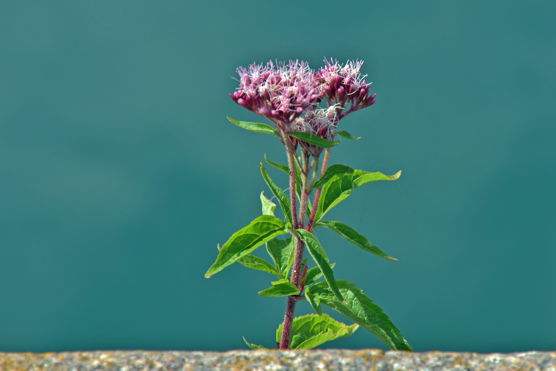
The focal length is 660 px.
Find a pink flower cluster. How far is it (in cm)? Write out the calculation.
Pixel: (304, 96)
Edge pixels: (229, 94), (374, 98)
Apparent span = sqrt((374 - 229)^2 + (98 - 94)^2) = 145 px
Real span: about 9.7 cm
Depth = focal length * real span / apparent span = 660 * 9.7 / 145 = 44.2 cm
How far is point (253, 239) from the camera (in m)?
0.434
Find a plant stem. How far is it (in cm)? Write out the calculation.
Pixel: (298, 240)
Edge pixels: (286, 135), (286, 349)
Apparent span = 349 - 135 = 214 px
Real span: about 15.0 cm
Depth = focal length * real span / apparent span = 660 * 15.0 / 214 = 46.3 cm
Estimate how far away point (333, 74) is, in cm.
47.3
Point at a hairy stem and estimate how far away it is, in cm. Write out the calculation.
Pixel: (298, 242)
Edge pixels: (286, 132), (288, 347)
Apparent span = sqrt((288 - 286)^2 + (347 - 132)^2) = 215 px
Real span: about 15.3 cm
Depth = focal length * real span / apparent span = 660 * 15.3 / 215 = 47.0 cm
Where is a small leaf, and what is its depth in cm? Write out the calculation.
Pixel: (361, 312)
Edge pixels: (319, 282), (412, 349)
Apparent span = sqrt((412 - 319)^2 + (349 - 282)^2) = 115 px
Real span: about 7.9 cm
Depth = focal length * real span / apparent span = 660 * 7.9 / 115 = 45.3 cm
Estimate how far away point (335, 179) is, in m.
0.456
